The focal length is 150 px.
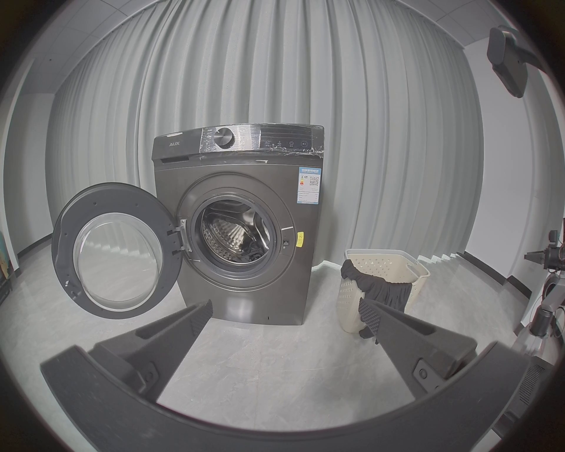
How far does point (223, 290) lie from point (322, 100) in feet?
4.008

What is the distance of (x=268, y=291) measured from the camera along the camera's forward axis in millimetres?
589

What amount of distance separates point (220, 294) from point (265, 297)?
0.653ft

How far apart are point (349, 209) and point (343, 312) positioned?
0.686m

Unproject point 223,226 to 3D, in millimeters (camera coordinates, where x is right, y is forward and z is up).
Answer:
(-321, 808, -7)

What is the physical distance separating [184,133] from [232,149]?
0.190 m

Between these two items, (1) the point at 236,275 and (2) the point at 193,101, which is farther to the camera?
(2) the point at 193,101

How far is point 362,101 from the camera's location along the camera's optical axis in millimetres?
775

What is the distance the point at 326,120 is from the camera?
0.837 meters

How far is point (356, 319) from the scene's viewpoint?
57.4 cm

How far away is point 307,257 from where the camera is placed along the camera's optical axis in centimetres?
53.5

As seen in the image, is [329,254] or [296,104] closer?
[296,104]

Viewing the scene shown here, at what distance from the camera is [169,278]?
472 millimetres

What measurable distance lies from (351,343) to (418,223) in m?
1.204

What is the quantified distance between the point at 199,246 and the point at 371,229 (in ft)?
3.696

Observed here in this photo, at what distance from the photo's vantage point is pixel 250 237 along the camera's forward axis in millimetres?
845

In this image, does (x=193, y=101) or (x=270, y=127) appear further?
(x=193, y=101)

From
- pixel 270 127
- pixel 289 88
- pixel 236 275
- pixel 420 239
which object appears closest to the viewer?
pixel 270 127

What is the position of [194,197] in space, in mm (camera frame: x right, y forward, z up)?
(-303, 480, 96)

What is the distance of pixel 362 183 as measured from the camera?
969mm

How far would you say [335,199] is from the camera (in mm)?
1078

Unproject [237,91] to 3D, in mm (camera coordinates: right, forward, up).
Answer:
(-286, 756, 848)

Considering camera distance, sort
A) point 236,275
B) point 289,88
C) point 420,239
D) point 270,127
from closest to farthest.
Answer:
point 270,127
point 236,275
point 289,88
point 420,239
